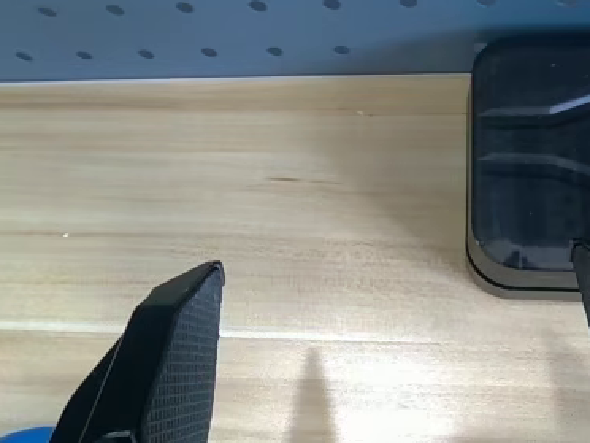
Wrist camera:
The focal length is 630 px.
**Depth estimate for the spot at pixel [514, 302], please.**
roughly 24.3 cm

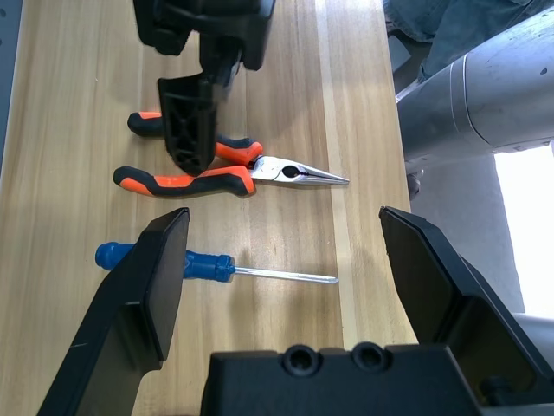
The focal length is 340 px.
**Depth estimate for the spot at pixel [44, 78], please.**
roughly 27.4 cm

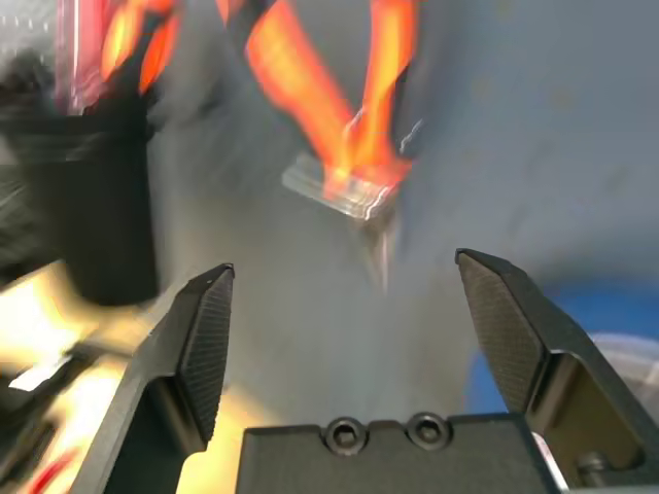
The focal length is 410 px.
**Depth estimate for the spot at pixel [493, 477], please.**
roughly 5.8 cm

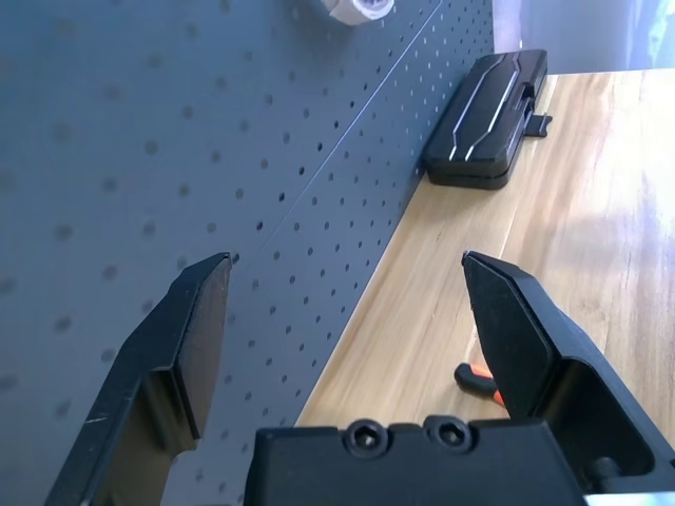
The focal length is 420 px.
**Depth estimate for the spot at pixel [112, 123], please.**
roughly 15.8 cm

